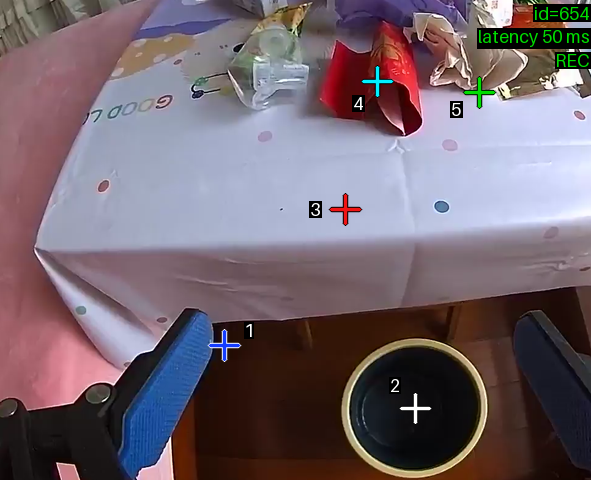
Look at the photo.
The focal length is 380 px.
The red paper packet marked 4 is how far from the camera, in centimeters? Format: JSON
{"result_cm": 29.9}

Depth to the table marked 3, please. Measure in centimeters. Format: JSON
{"result_cm": 26.4}

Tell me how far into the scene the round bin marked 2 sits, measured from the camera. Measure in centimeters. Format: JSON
{"result_cm": 73.8}

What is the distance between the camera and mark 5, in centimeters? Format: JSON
{"result_cm": 30.6}

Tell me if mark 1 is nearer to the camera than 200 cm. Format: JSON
{"result": true}

